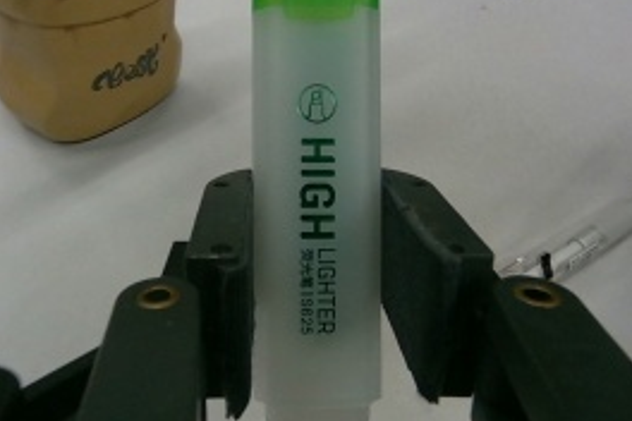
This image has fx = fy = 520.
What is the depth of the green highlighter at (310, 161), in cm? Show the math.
Physical size ≈ 2.1 cm
Edge pixels: (252, 161), (379, 161)
Size in pixels = 379 − 252 = 127 px
Distance = focal length × physical size / size in pixels = 520 × 2.1 / 127 = 8.6 cm
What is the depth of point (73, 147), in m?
0.23
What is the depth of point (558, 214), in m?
0.24
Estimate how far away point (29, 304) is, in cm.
18.1
